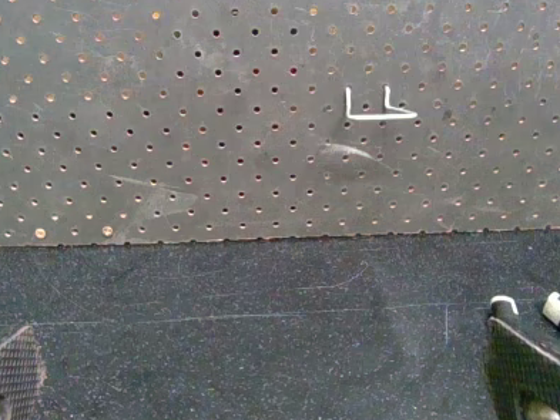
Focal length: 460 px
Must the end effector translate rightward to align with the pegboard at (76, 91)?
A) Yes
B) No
B
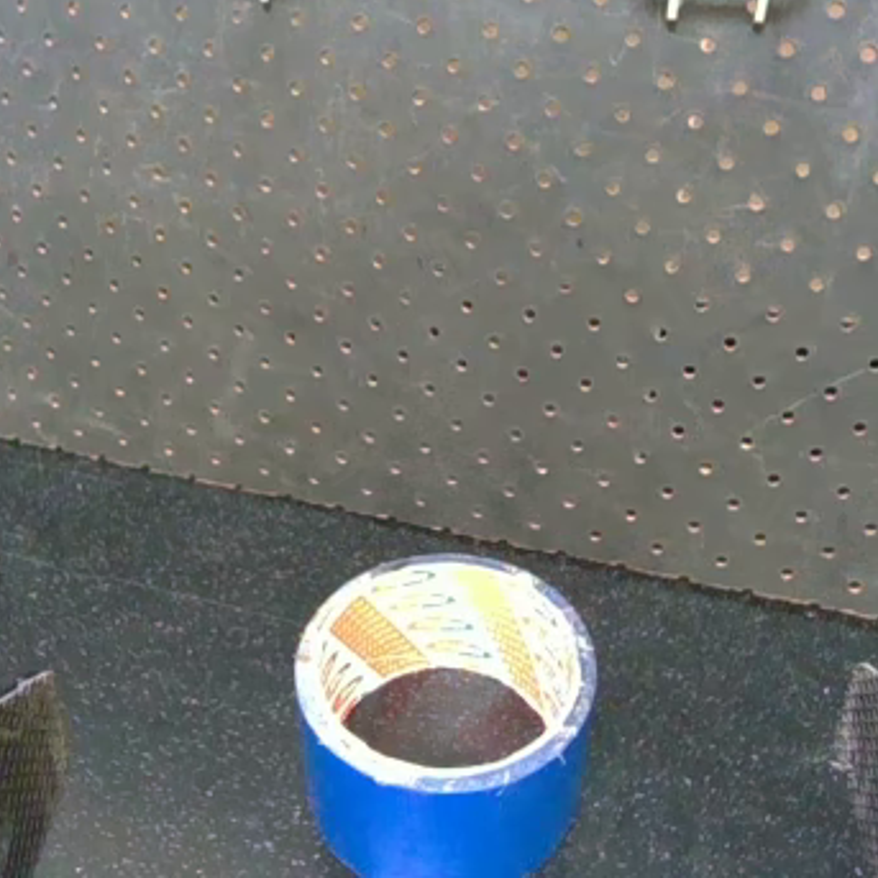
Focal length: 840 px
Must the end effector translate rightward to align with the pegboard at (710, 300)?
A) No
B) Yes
B
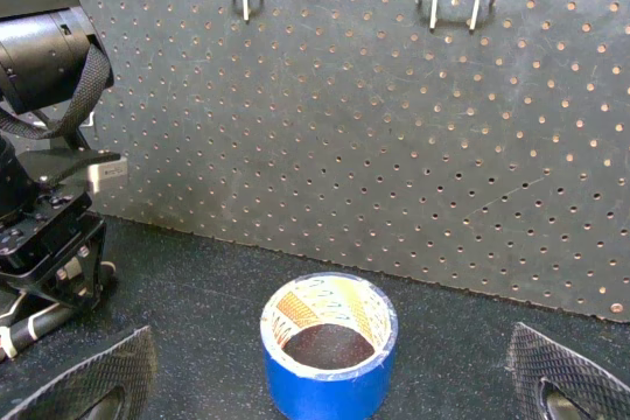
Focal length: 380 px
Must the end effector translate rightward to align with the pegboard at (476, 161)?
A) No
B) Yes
B
